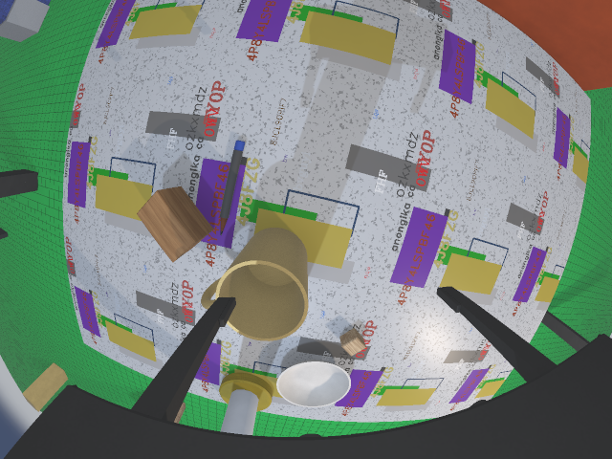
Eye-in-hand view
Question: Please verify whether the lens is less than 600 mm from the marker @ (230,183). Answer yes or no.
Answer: yes

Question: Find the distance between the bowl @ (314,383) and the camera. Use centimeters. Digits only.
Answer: 34.9

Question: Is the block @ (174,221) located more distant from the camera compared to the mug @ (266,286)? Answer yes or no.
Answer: no

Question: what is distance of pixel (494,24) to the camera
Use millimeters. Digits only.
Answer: 216

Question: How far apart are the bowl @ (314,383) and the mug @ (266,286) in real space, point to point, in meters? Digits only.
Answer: 0.195

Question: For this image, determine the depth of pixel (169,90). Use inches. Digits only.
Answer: 9.9

